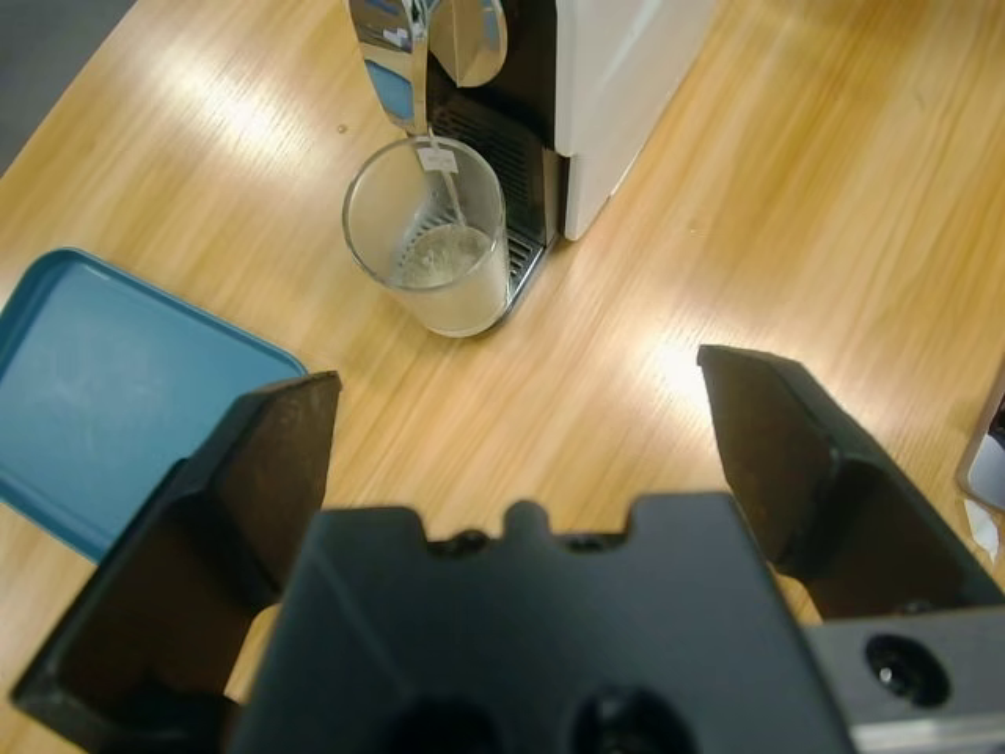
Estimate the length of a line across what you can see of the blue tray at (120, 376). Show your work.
Physical span ≈ 17.7 cm
Opposite edges: (33, 521), (179, 301)
Apparent span = sqrt((179 - 33)^2 + (521 - 301)^2) = 264 px
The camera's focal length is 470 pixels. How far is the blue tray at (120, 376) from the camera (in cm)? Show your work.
Depth = focal length * physical span / apparent span = 470 * 17.7 / 264 = 31.5 cm
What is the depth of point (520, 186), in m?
0.235
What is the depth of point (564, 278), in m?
0.310
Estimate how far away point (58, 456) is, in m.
0.311
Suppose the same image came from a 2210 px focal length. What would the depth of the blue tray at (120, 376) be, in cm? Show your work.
Depth = focal length * physical span / apparent span = 2210 * 17.7 / 264 = 148.2 cm
